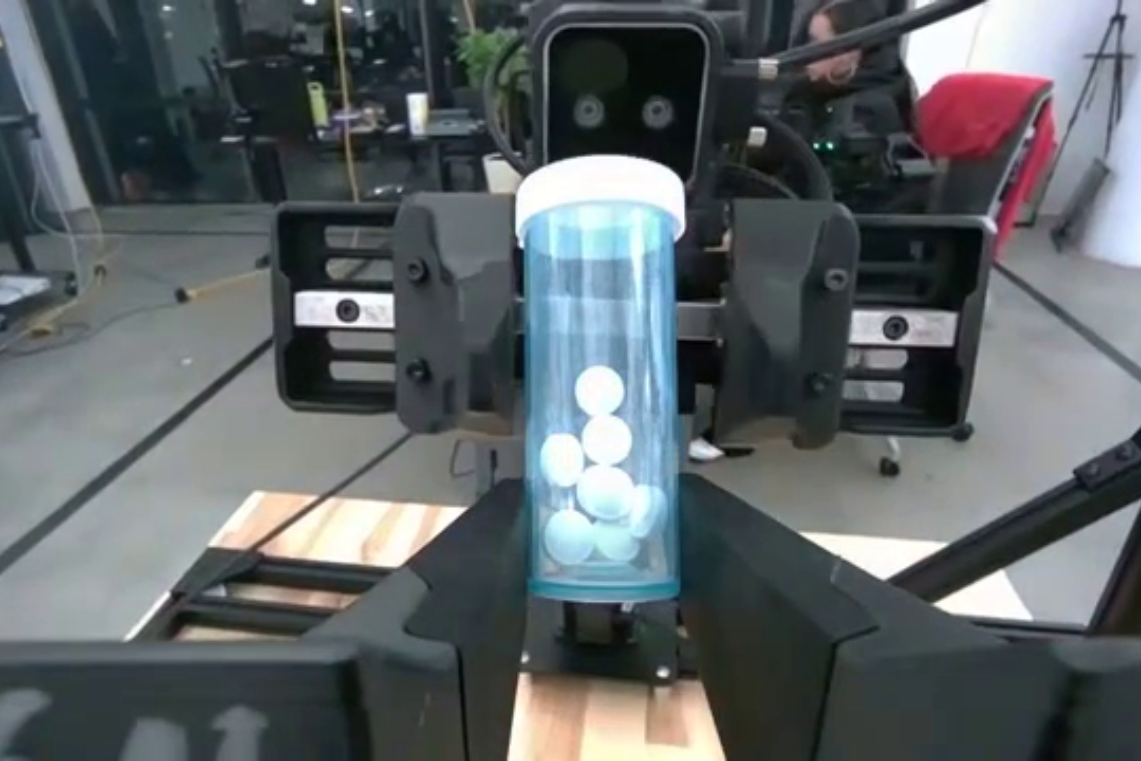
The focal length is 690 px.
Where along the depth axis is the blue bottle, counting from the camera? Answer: about 4 inches
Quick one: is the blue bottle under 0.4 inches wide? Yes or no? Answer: no
